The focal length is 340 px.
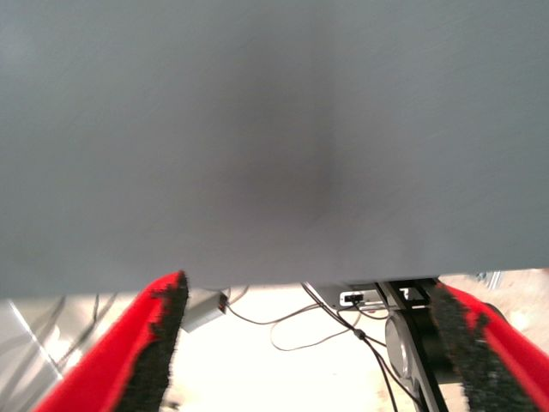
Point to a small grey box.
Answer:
[206,308]

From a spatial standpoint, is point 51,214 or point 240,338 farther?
point 240,338

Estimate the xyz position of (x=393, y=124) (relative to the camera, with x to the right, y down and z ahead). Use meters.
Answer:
(0.068, -0.051, 0.200)

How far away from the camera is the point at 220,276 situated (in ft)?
0.84

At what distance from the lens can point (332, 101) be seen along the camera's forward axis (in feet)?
0.63

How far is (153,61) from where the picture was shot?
17.8 cm

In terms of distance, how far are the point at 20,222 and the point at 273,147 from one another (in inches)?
7.23

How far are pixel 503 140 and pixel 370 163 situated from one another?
84 mm

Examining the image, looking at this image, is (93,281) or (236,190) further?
(93,281)

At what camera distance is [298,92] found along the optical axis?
0.19 m

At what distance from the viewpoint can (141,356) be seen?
6.5 cm

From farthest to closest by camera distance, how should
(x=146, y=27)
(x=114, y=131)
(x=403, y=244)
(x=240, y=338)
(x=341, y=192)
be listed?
(x=240, y=338) → (x=403, y=244) → (x=341, y=192) → (x=114, y=131) → (x=146, y=27)

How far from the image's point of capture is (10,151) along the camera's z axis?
202mm

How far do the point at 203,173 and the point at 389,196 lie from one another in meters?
0.12

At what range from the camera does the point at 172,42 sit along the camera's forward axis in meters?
0.17

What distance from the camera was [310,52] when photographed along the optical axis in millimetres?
178

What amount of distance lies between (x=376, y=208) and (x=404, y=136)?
52mm

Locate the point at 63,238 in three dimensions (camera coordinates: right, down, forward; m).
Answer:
(-0.154, 0.020, 0.235)
